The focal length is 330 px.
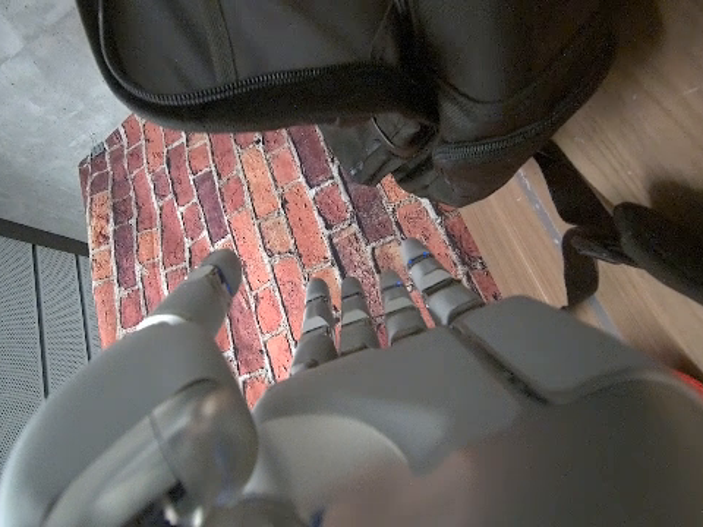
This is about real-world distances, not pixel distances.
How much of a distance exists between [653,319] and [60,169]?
5.350ft

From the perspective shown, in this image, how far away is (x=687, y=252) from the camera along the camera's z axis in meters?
0.17

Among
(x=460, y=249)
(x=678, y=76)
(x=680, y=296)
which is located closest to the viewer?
(x=678, y=76)

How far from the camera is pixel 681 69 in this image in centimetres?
17.9

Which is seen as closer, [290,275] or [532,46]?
[532,46]

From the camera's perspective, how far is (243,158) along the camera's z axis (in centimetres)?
78.4

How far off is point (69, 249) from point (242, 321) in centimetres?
140.3

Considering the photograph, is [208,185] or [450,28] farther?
[208,185]

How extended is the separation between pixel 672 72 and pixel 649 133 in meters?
0.03

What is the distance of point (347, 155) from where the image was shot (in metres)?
0.39

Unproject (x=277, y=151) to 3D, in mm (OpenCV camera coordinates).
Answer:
(-182, -245, 765)

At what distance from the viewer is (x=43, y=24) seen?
2.492 ft

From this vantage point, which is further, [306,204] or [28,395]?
[28,395]

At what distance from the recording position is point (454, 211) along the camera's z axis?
64.4 cm

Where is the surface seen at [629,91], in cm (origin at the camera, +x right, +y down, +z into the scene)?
(15.2, -8.8, 20.8)

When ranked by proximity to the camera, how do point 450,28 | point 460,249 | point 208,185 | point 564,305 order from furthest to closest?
point 208,185 > point 460,249 > point 564,305 > point 450,28

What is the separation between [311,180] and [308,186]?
14mm

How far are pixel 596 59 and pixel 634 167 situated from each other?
86 millimetres

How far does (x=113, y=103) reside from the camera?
101.4cm

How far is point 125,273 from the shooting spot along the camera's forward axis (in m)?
0.76

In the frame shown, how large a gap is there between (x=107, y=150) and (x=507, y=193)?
1113 millimetres

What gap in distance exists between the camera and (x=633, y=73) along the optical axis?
0.20 m

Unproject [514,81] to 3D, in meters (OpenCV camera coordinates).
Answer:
(0.067, -0.070, 0.149)
